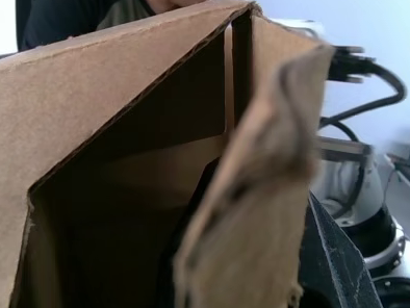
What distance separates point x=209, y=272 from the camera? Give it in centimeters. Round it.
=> 7 cm.
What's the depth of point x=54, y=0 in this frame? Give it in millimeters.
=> 883 mm.
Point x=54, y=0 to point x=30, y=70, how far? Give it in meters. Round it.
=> 0.94 m.
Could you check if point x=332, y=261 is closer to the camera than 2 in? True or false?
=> False.
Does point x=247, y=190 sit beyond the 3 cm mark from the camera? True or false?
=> True.
